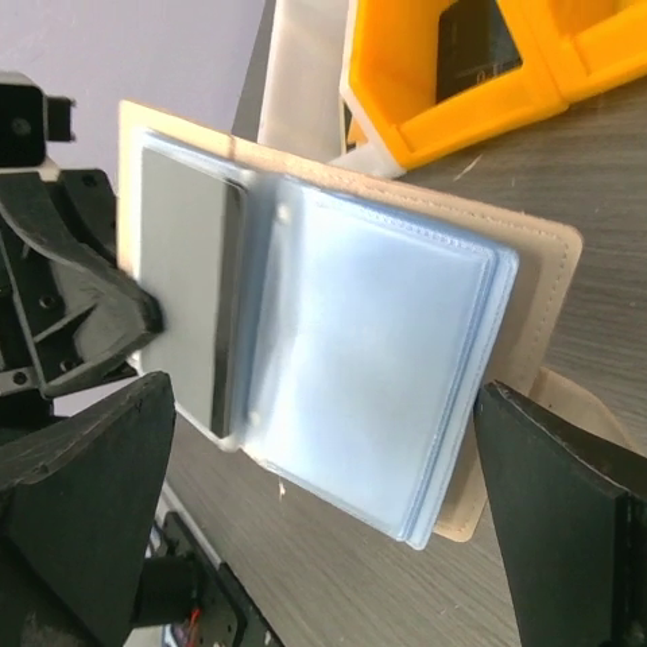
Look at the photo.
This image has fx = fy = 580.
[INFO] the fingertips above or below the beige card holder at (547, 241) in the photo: below
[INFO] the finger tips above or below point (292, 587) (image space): above
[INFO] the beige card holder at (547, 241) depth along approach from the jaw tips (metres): 0.022
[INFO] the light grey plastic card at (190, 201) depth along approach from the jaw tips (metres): 0.058
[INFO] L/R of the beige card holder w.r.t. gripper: right
